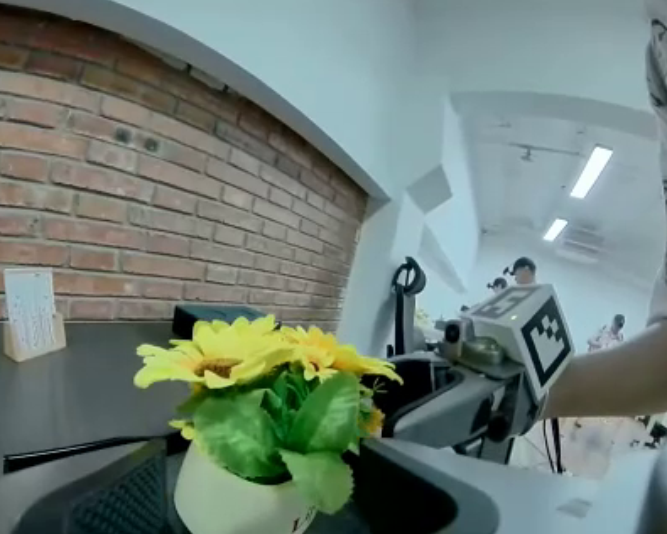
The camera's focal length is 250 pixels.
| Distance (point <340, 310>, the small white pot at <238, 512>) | 127.0 centimetres. |
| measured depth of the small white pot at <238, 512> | 9.7 centimetres. |
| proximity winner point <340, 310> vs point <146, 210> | Point <146, 210>. |
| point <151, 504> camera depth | 4.3 centimetres. |
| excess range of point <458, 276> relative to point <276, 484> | 374.5 centimetres. |
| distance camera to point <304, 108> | 72.3 centimetres. |
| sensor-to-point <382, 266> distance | 129.7 centimetres. |
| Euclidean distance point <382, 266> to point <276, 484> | 122.4 centimetres. |
